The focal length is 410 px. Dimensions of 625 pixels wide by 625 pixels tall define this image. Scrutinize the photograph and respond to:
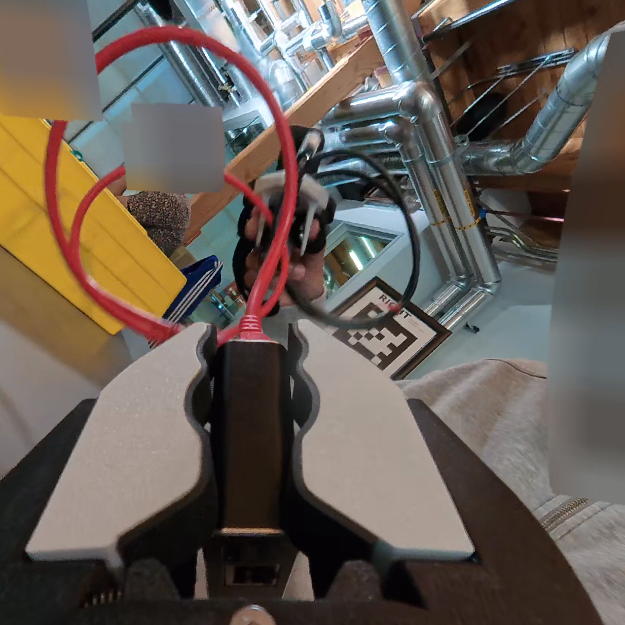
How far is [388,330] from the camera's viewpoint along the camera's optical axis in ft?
3.450

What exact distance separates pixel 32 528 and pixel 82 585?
0.014 metres

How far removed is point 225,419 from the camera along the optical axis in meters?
0.101

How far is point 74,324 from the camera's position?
343 mm

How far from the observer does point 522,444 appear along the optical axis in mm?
380

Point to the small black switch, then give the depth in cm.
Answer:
(249, 421), 10.1 cm

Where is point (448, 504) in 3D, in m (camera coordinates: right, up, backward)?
(0.023, -0.033, -0.070)

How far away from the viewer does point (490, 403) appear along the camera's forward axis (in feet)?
1.402

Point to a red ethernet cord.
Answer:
(56,205)

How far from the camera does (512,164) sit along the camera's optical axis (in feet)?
8.901

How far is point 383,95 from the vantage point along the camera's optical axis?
112.06 inches

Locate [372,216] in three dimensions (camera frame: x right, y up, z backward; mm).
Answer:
(547, 905, -4265)

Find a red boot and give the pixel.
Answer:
(251, 325)

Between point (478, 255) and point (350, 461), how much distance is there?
3.380 metres

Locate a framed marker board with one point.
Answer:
(389,334)

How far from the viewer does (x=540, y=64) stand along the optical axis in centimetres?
296.6
